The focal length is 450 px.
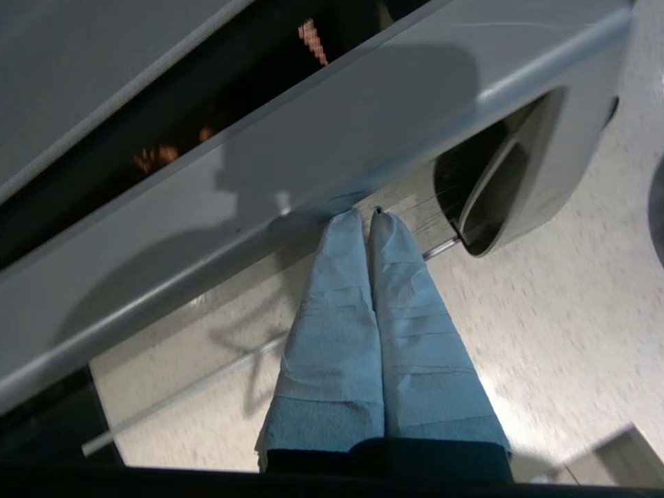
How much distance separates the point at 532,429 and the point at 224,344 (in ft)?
0.828

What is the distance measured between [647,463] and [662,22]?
1.071 ft

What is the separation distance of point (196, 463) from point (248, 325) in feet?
0.415

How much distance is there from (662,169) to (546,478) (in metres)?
0.243

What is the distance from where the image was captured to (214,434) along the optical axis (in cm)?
38.0

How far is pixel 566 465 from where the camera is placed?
32.9 cm

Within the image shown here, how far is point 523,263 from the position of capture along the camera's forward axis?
349 mm

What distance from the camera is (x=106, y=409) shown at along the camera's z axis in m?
0.397

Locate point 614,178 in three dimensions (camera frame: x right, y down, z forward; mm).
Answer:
(212, -53, 343)

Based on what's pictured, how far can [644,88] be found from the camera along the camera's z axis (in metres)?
0.346

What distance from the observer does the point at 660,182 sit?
1.105ft

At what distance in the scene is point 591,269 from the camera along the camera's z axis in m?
0.339

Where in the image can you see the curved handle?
(519,180)

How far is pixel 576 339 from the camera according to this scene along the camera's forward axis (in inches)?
13.25

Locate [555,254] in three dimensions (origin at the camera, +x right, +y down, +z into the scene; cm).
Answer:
(16.9, 0.5, 34.5)
